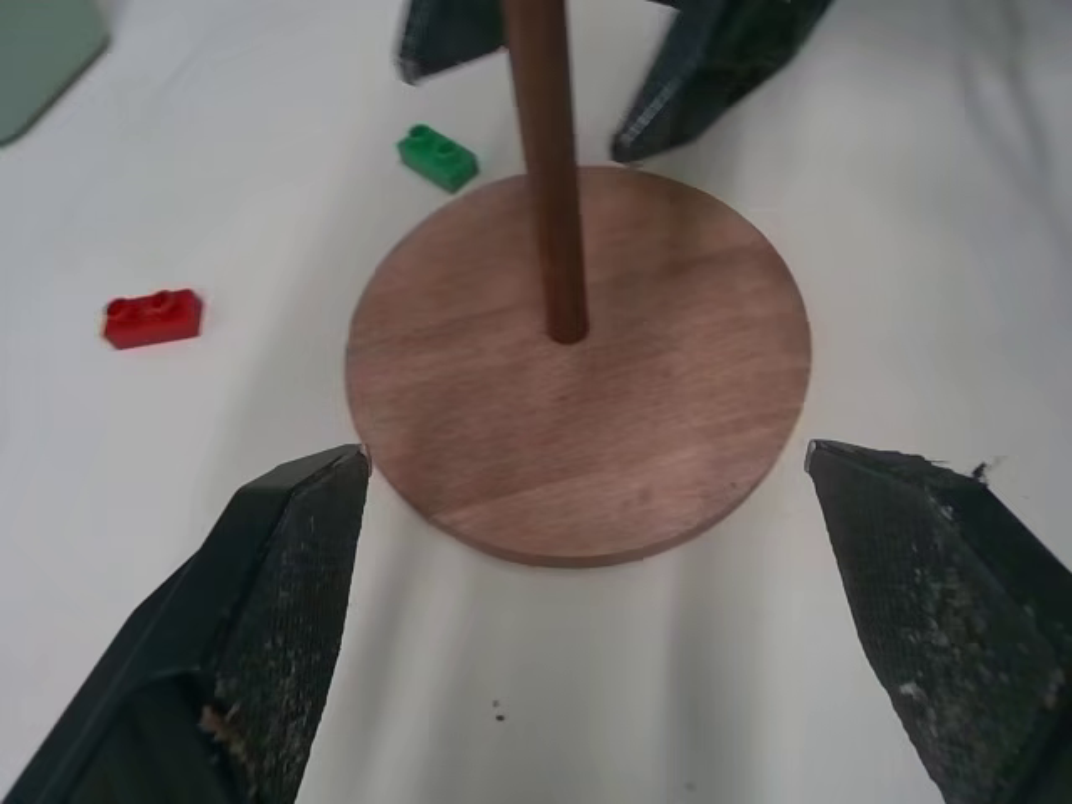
* **the red brick @ (153, 315) longest visible dimension (centimeters):** 3.5
* **direct distance the red brick @ (153, 315)–the small green brick @ (439, 156) (centimeters):** 11.8
* **the red brick @ (153, 315) est. width (centimeters):** 1.7
* **the red brick @ (153, 315) observed depth (centimeters):** 23.1
